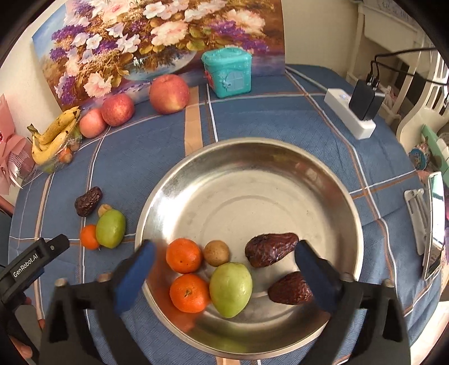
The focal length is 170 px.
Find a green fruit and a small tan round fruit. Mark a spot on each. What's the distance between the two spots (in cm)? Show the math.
Green fruit: at (231, 280), depth ≈ 13.0 cm
Small tan round fruit: at (215, 252), depth ≈ 15.5 cm
Difference across the image ≈ 2.2 cm
Depth difference = 15.5 − 13.0 = 2.5 cm
Straight-line distance = √(difference across the image² + depth difference²) = √(2.2² + 2.5²) = 3.3 cm
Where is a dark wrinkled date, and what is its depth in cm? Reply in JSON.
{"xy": [264, 250], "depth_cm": 14.2}
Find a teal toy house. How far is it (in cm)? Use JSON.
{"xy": [226, 66], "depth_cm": 23.1}
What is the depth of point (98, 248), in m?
0.190
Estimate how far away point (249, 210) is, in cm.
19.3
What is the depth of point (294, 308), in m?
0.136
